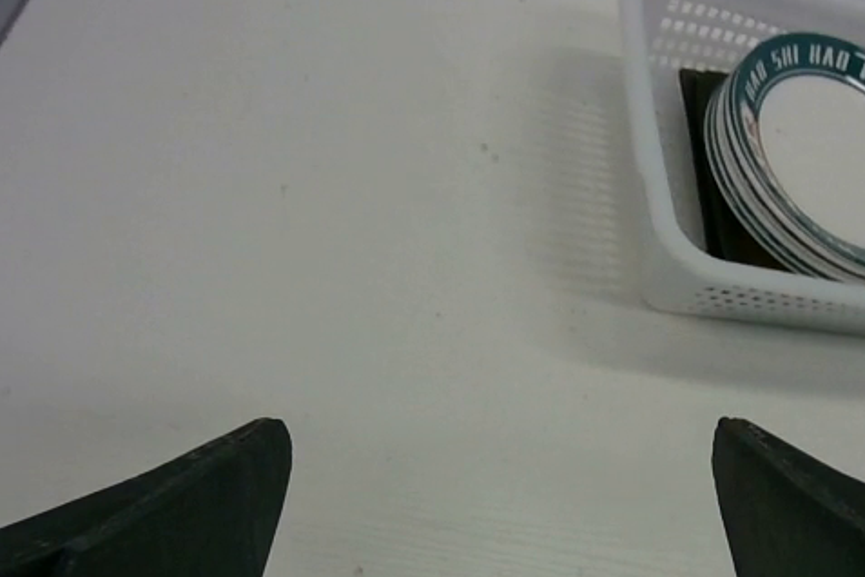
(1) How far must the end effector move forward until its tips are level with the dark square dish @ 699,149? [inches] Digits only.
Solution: 13.7
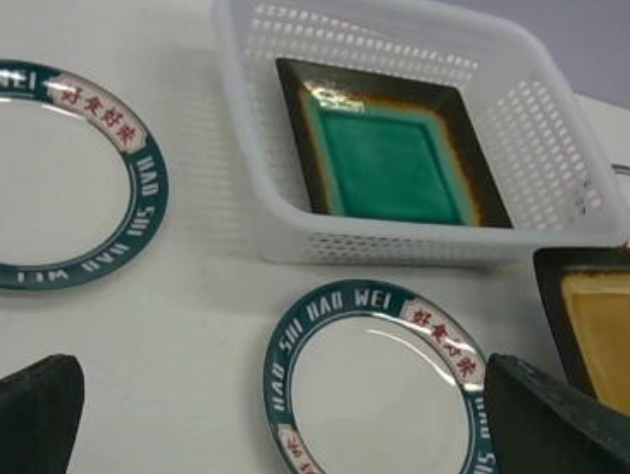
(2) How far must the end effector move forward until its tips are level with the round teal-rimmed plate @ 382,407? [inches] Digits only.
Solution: 6.6
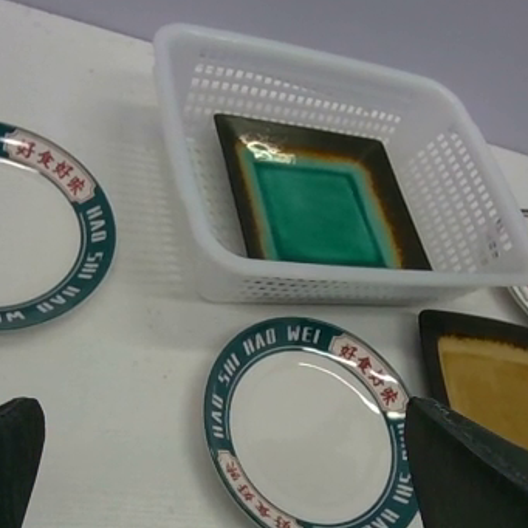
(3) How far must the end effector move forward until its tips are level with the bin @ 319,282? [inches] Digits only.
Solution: 10.3
